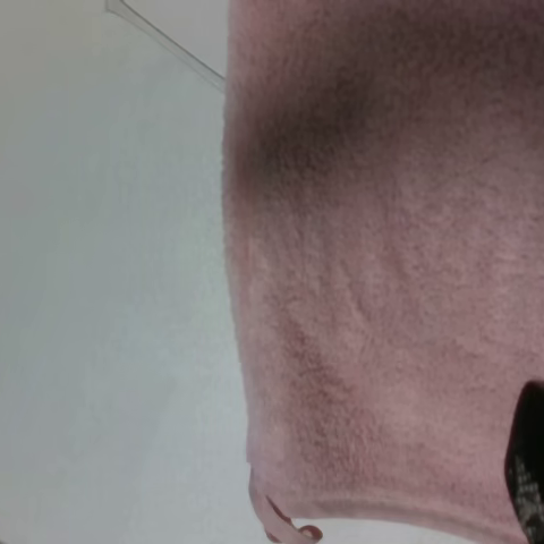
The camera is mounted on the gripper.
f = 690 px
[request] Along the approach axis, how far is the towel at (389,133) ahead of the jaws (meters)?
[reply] 0.066
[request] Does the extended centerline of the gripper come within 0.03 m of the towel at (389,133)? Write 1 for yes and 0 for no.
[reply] 0
